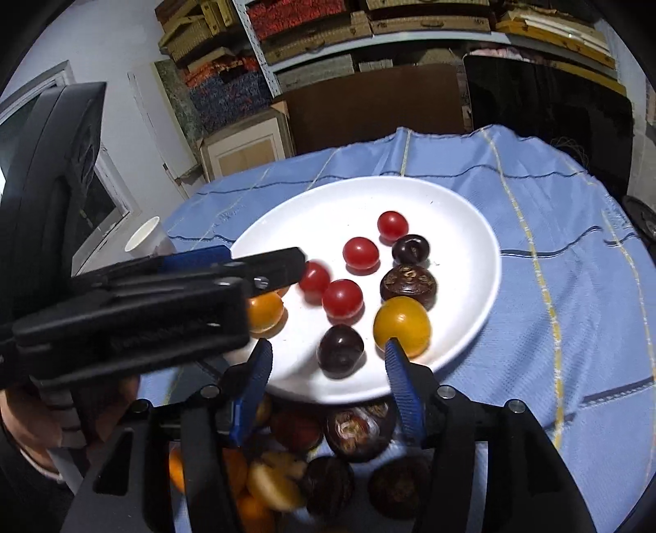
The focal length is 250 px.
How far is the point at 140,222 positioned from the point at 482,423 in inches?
61.36

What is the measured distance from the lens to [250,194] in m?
0.456

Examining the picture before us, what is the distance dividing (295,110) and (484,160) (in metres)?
1.077

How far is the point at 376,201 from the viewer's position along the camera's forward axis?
280 millimetres

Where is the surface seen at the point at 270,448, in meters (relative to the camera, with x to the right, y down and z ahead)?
(-0.041, 0.116, 0.143)

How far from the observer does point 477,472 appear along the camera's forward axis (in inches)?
3.75

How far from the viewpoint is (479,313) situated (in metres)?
0.134

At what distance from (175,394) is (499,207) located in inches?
15.82

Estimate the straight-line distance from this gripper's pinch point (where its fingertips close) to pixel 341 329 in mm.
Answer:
28

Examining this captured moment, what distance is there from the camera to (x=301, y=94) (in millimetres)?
983

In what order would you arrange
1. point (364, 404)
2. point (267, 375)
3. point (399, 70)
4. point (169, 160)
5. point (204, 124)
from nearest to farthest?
point (267, 375)
point (364, 404)
point (399, 70)
point (169, 160)
point (204, 124)

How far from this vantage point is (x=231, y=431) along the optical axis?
0.062 metres

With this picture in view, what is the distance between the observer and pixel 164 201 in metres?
1.204

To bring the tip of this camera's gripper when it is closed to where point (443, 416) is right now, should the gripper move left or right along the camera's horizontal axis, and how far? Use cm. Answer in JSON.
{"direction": "right", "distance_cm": 3.5}

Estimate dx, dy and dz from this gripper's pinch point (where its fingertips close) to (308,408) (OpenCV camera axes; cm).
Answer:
(-1.4, 4.3, 1.3)

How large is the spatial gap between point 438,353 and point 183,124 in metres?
1.759

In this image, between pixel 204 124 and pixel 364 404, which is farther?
pixel 204 124

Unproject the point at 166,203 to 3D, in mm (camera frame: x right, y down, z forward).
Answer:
(-964, -452, 1215)

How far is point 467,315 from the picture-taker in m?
0.147

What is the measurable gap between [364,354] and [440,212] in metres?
0.163

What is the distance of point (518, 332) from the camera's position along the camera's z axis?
14.5cm

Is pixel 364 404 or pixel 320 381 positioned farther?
pixel 320 381

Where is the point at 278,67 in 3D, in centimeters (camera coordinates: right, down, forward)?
(-25.6, -105.7, 91.0)

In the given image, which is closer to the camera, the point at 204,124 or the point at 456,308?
the point at 456,308

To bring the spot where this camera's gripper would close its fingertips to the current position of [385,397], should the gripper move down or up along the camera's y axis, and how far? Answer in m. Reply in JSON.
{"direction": "down", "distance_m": 0.033}

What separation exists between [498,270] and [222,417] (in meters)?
0.178

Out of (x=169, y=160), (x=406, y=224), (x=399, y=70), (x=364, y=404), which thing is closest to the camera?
(x=364, y=404)
